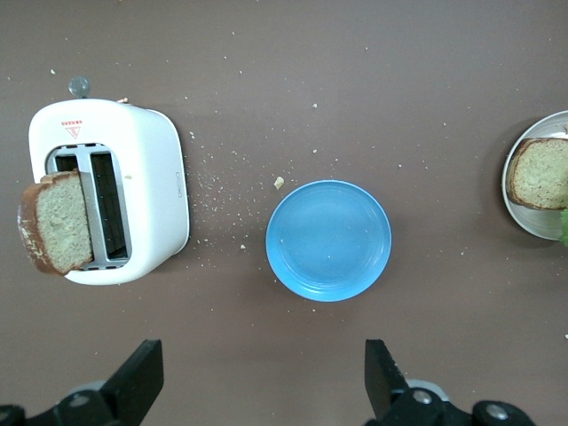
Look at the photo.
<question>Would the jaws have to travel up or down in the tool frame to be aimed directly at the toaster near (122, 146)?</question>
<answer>up</answer>
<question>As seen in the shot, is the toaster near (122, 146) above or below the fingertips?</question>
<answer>Above.</answer>
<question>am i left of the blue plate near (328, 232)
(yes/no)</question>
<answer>Yes.</answer>
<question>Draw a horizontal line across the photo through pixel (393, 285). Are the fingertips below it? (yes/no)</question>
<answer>Yes.</answer>
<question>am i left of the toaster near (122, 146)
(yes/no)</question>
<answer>No.</answer>
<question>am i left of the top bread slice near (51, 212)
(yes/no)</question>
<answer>No.</answer>
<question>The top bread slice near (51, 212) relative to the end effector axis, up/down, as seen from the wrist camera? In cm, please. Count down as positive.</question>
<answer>-5.0</answer>
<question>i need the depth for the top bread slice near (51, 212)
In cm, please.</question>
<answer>35.1</answer>
